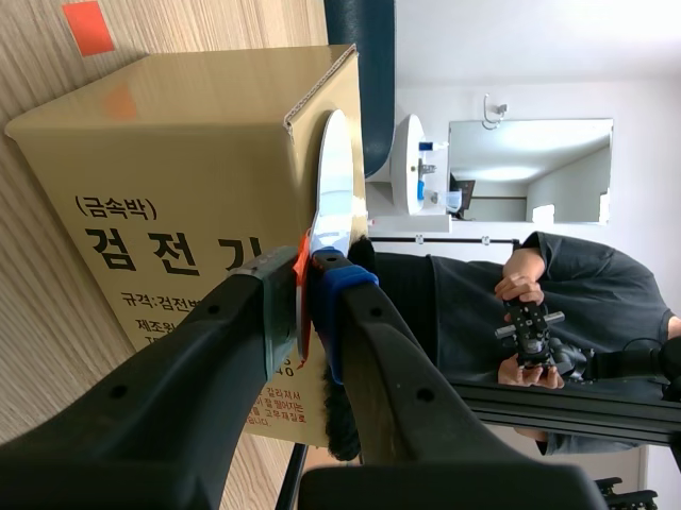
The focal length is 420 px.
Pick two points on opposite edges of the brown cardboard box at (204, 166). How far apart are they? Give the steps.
Physical size ~ 13.0 cm
Edges: (71, 237), (358, 86)
Size in the image = sqrt((358 - 71)**2 + (237 - 86)**2) = 324 px
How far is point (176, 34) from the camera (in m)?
0.226
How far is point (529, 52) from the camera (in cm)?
224.2
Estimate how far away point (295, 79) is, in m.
0.146
